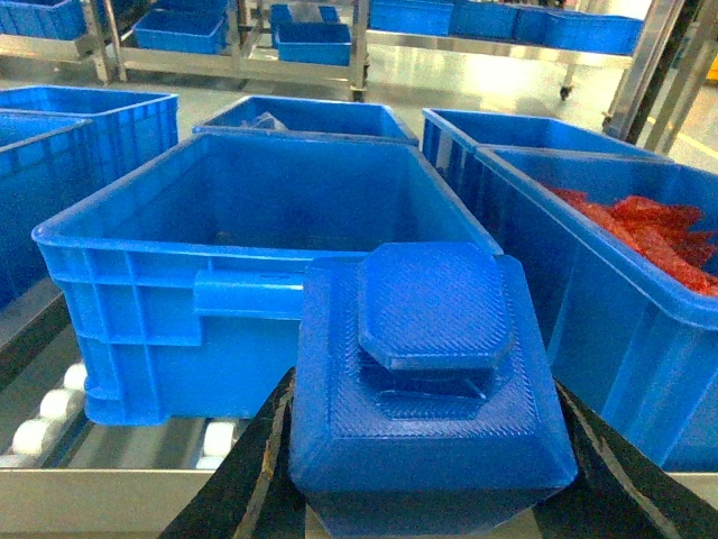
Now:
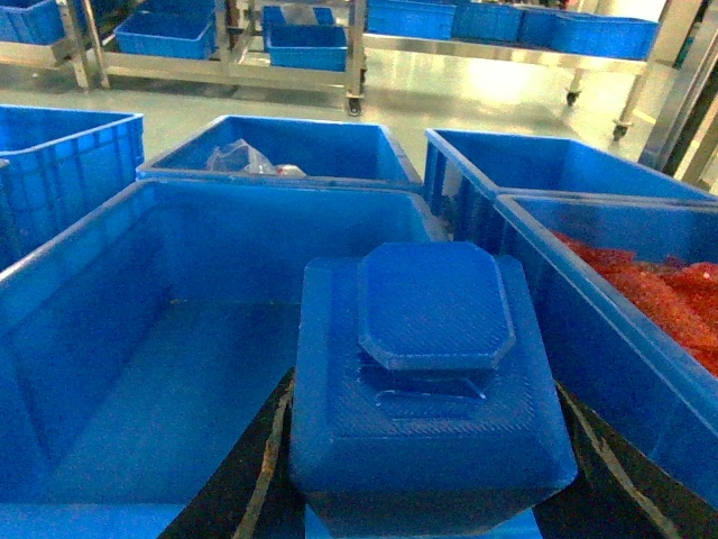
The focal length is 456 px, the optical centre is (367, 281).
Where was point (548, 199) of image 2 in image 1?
[519, 151]
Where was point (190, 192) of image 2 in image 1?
[235, 143]
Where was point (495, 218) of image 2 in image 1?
[476, 165]
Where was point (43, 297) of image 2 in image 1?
[151, 194]
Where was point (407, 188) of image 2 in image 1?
[406, 141]
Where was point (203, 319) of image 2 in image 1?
[244, 245]
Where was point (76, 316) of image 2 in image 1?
[167, 216]
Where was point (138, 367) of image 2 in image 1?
hidden
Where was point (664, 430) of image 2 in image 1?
[573, 268]
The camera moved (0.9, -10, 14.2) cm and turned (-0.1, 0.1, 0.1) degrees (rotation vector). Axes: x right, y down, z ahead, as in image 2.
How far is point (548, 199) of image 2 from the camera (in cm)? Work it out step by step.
In image 1: (519, 151)
Lens distortion: small
With the camera's turn undone = (519, 151) rotated by (0.1, -0.1, -0.1) degrees = (518, 150)
Parallax in y = 150 - 199 = -49 px
Pixels from centre = 150 - 281 = -131 px
Depth = (focal length * move down - pixels from centre * move ahead) / parallax = (456 * (-10) - (-131) * 14.2) / (-49) = (-4560 - (-1860.2)) / (-49) = -2699.8 / (-49) = 55.1 cm
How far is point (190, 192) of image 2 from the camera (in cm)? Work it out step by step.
In image 1: (235, 143)
Lens distortion: small
With the camera's turn undone = (235, 143) rotated by (0.1, -0.1, -0.1) degrees = (234, 142)
Parallax in y = 142 - 192 = -50 px
Pixels from centre = 142 - 281 = -139 px
Depth = (focal length * move down - pixels from centre * move ahead) / parallax = (456 * (-10) - (-139) * 14.2) / (-50) = (-4560 - (-1973.8)) / (-50) = -2586.2 / (-50) = 51.7 cm
